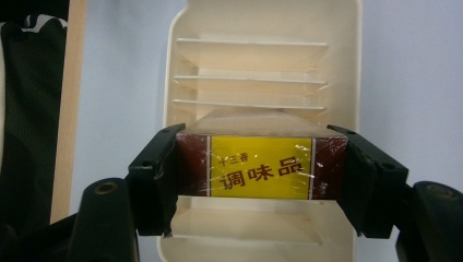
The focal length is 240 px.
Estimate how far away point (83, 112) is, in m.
0.256
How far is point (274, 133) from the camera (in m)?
0.086
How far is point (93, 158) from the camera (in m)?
0.254
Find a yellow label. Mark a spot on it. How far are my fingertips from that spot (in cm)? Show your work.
Where the fingertips would meet: pixel (249, 144), depth ≈ 11.2 cm
Yellow label: pixel (259, 165), depth ≈ 8.2 cm
Forward = object depth − fingertip depth = 8.2 − 11.2 = -3.0 cm
Right of the fingertips ≈ 0.1 cm
Down from the fingertips ≈ 0.5 cm
Straight-line distance = √(forward² + right² + down²) = √((-3.0)² + 0.1² + 0.5²) = 3.0 cm
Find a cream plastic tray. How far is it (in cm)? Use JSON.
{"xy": [264, 54], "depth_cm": 20.4}
